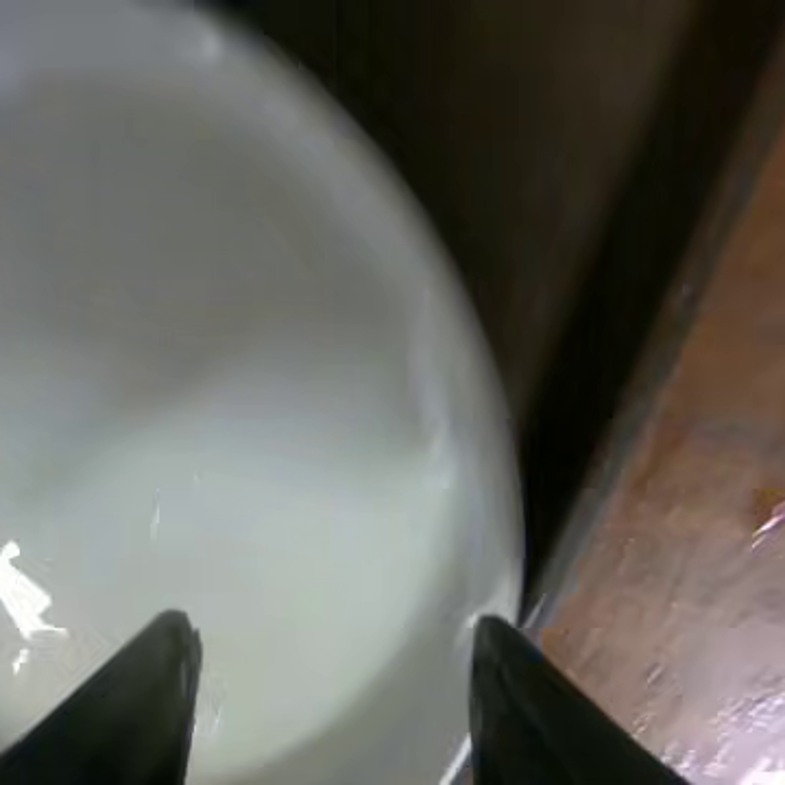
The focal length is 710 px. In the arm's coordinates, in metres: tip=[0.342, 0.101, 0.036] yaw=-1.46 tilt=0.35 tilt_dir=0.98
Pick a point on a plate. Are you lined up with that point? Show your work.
Plate: at (51, 415)
Going straight down, the gripper lands at: (389, 528)
Gap right in the image ≈ -0.074 m
Gap up in the image ≈ 0.017 m
Image right, in the arm's axes = (cos(yaw), sin(yaw)) = (cos(-1.46), sin(-1.46)) = (0.111, -0.994)
Image up, in the arm's axes = (-sin(yaw), cos(yaw)) = (0.994, 0.111)
Move = gap right × image right + gap up × image up = -0.074 × (0.111, -0.994) + 0.017 × (0.994, 0.111) = (0.009, 0.075) m
New position = tip + move = (0.342, 0.101) + (0.009, 0.075) = (0.351, 0.176) m
Length of the move = √(0.009² + 0.075²) = 0.076 m
Lined up (within 0.02 m)? 0.076 ≥ 0.02, so no
